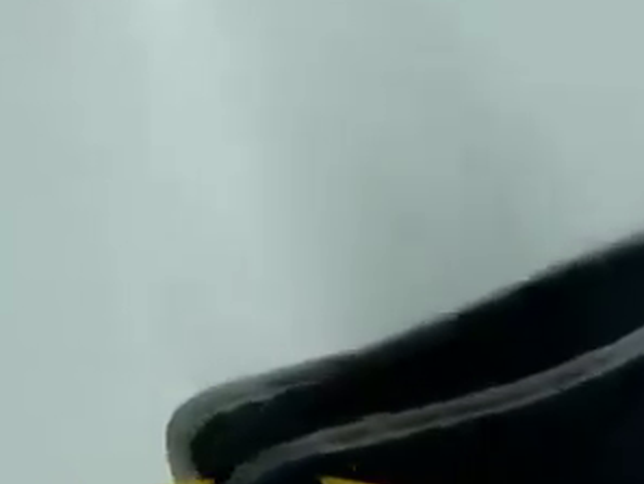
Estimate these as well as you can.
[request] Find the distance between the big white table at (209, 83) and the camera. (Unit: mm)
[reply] The big white table at (209, 83) sits about 177 mm away.
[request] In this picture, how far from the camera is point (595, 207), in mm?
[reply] 146 mm from the camera.
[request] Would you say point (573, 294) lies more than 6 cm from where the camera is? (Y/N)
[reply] Y.
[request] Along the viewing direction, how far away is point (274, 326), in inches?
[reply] Roughly 5.8 in from the viewpoint.
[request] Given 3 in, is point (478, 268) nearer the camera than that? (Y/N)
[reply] N.
